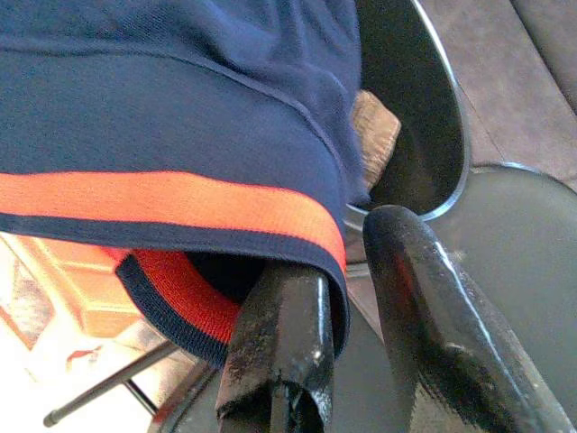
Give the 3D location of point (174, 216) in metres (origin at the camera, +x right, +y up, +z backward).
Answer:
(-0.025, -0.001, -0.079)

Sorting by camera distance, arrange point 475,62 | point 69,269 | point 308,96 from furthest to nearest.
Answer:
1. point 475,62
2. point 69,269
3. point 308,96

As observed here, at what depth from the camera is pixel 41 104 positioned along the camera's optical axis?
0.297ft

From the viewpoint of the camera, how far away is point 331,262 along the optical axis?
0.248ft

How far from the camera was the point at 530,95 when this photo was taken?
2.611 ft

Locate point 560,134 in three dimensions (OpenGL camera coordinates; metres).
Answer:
(0.597, 0.170, -0.813)

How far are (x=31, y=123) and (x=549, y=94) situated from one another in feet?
3.174

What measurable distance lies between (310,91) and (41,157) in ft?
0.277

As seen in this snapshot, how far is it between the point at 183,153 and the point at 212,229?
0.022 metres

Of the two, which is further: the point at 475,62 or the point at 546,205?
the point at 475,62

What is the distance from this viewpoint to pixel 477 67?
79.3cm

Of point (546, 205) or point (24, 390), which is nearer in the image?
point (546, 205)

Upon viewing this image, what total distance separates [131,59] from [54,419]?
72.2cm

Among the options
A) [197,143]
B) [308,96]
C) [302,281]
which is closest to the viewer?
[302,281]

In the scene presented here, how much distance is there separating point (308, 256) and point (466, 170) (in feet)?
0.930

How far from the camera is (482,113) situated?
32.17 inches

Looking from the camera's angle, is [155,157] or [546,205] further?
[546,205]

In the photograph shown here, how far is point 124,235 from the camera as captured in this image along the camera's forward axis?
0.080 metres

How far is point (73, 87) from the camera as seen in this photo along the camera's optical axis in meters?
0.092

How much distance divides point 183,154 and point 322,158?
0.039m

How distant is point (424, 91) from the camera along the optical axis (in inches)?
13.57

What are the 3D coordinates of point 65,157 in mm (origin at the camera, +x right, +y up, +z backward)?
(-53, 13, -86)

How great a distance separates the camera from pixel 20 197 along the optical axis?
86mm
